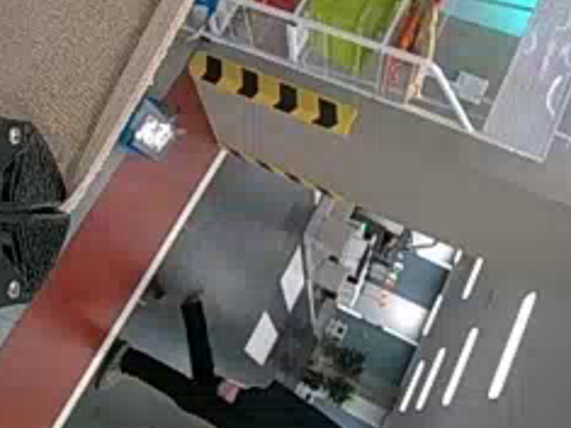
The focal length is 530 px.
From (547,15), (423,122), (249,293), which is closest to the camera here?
(547,15)

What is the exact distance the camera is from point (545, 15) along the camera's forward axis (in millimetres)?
1760

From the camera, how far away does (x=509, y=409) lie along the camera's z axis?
17.102 feet

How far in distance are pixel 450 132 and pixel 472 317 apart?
7567mm

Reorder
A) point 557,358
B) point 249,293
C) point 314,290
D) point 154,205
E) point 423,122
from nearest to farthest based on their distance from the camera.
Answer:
point 423,122 → point 154,205 → point 557,358 → point 249,293 → point 314,290

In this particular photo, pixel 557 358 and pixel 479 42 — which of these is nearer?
pixel 479 42

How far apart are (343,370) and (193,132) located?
11888 mm

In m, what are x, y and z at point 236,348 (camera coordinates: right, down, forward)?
(-0.557, 1.519, 5.935)

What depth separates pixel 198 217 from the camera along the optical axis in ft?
10.744

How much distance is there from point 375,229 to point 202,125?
7.277 metres

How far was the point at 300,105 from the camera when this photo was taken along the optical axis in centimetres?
226.1

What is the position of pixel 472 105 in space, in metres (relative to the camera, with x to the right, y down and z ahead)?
(0.751, -0.438, 2.190)

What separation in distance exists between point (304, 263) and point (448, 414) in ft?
9.377

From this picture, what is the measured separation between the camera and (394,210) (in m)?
2.706

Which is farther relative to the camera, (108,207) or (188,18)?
(108,207)

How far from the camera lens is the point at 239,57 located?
229.2 centimetres

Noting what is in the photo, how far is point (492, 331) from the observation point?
730.8 cm

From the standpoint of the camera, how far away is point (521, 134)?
164.5 cm

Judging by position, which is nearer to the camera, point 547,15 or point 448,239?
point 547,15

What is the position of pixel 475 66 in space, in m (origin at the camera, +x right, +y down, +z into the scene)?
(0.784, -0.613, 2.252)

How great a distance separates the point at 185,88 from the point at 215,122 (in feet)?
1.201

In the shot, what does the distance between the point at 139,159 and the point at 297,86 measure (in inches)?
30.32

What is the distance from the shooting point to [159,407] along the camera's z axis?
4138 millimetres
